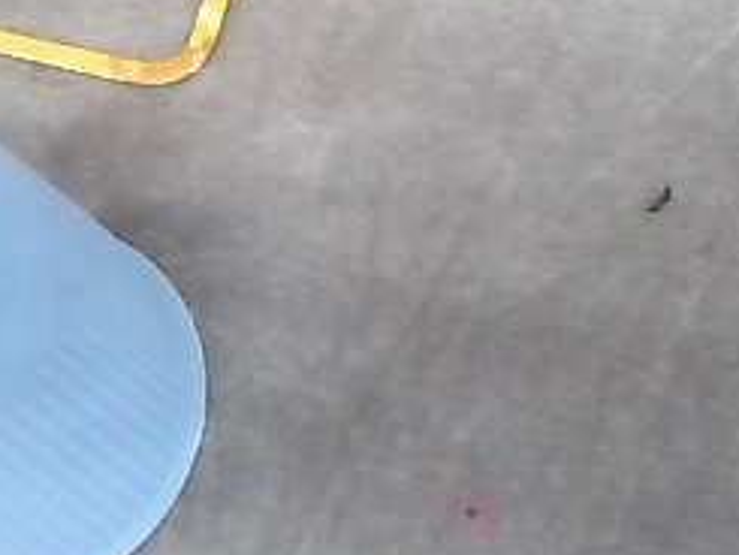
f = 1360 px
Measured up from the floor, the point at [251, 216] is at 0.0 cm.
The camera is 28.0 cm above the floor.
